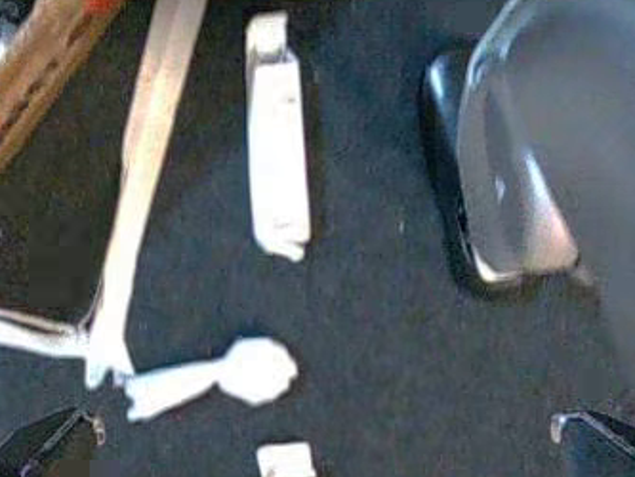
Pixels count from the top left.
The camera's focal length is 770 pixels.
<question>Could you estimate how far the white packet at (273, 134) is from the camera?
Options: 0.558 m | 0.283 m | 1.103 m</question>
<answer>0.558 m</answer>
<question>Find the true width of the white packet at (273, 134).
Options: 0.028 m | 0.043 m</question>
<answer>0.043 m</answer>
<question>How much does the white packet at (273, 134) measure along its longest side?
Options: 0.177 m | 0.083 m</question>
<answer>0.177 m</answer>
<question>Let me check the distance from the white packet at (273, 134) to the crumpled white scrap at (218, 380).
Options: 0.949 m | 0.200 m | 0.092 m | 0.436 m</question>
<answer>0.200 m</answer>
